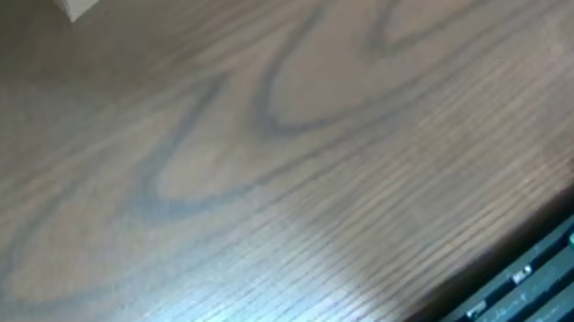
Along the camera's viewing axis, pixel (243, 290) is 398 millimetres out.
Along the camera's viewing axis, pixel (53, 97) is 381 millimetres out.
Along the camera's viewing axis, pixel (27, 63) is 379 millimetres out.
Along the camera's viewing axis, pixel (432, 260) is 429 millimetres out.
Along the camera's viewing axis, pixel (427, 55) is 444 millimetres out.
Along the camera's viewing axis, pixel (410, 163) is 433 millimetres out.
